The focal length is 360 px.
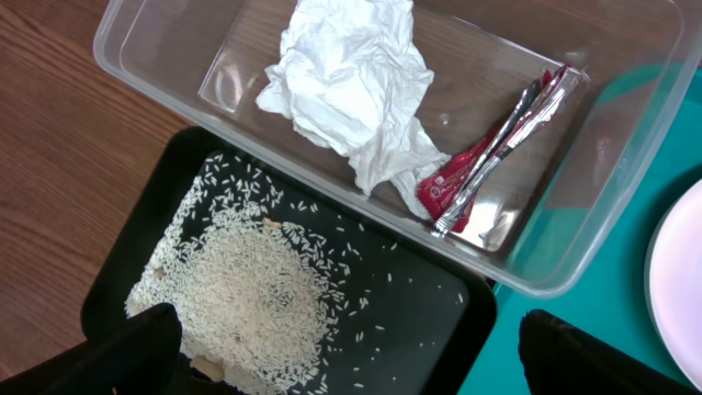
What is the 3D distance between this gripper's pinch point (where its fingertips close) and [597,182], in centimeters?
17.3

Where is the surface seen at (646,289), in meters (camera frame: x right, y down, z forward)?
(0.201, 0.062, 0.241)

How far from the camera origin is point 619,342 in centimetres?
25.8

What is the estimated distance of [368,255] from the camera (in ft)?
0.943

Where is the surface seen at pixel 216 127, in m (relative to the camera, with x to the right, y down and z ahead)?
(-0.082, -0.043, 0.215)

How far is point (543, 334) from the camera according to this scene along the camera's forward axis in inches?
3.34

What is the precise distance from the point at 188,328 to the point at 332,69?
0.805ft

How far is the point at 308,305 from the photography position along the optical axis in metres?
0.290

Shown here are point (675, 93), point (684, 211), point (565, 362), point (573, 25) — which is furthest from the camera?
point (573, 25)

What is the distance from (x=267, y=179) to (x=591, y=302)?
0.270 meters

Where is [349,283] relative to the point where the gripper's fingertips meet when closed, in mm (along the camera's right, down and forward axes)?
(-2, 35, 192)

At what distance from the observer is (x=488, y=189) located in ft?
0.918

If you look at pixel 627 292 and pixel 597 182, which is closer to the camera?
pixel 597 182

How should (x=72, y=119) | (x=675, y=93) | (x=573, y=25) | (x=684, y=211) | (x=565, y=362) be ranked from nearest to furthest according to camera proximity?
1. (x=565, y=362)
2. (x=675, y=93)
3. (x=684, y=211)
4. (x=573, y=25)
5. (x=72, y=119)

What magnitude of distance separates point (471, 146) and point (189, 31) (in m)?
0.240

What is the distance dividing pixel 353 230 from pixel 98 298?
21.5cm

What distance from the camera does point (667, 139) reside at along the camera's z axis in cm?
26.2

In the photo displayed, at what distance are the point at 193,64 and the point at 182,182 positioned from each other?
0.100 meters

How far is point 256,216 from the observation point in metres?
0.301

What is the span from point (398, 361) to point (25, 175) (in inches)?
15.18

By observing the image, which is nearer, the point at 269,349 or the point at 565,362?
the point at 565,362

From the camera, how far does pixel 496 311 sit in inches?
9.68

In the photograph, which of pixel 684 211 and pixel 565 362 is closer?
pixel 565 362

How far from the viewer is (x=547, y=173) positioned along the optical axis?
0.900 ft

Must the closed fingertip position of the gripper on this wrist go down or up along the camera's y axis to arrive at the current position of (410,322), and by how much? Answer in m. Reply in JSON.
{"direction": "down", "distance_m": 0.063}

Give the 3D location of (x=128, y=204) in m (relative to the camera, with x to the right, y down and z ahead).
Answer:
(-0.203, 0.005, 0.322)

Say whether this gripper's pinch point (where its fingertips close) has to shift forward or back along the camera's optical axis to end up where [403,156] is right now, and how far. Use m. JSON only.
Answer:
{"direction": "forward", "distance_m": 0.157}
